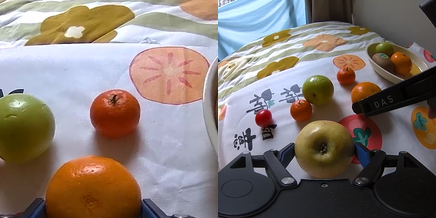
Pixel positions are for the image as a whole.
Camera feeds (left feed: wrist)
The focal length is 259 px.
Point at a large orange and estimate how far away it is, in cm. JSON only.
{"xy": [93, 202], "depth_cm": 12.1}
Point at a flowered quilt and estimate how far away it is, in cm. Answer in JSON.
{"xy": [88, 0], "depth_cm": 67.2}
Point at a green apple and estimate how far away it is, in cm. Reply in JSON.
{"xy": [19, 127], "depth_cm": 17.8}
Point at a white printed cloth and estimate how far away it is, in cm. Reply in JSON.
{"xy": [74, 75], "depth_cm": 25.3}
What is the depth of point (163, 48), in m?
0.253
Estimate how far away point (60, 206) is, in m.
0.125
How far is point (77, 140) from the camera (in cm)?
21.1
